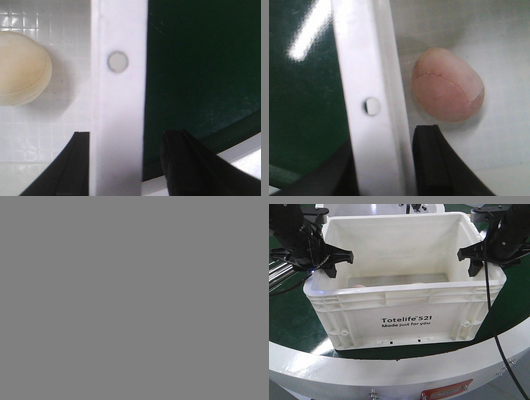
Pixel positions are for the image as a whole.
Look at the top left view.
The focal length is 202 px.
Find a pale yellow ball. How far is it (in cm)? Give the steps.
Pixel: (22, 69)
Edge pixels: (25, 36), (25, 103)
Apparent size = 103 − 36 = 67 px
Physical size ≈ 7.7 cm
Depth = focal length × physical size ÷ apparent size = 202 × 7.7 ÷ 67 = 23.2 cm
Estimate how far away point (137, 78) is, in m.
0.06
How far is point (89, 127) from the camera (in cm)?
28.5
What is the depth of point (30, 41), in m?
0.23
